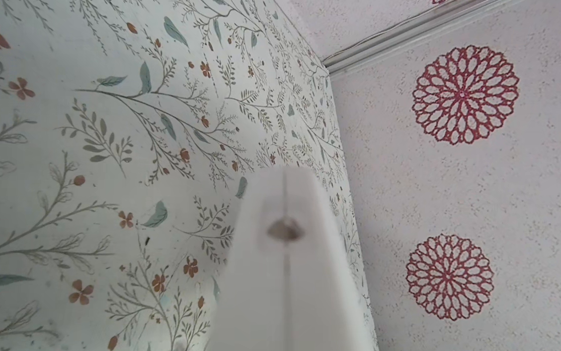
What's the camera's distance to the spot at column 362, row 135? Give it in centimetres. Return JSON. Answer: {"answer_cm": 85.3}
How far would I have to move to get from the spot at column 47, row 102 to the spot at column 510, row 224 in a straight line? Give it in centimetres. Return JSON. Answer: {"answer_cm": 77.2}
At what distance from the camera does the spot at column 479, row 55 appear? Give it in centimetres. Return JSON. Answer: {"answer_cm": 75.2}
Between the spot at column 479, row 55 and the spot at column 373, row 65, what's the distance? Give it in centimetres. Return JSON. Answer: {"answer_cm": 23.5}
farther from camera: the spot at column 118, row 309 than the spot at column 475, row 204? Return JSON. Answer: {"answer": false}
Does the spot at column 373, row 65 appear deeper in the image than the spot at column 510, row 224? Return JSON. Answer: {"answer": true}
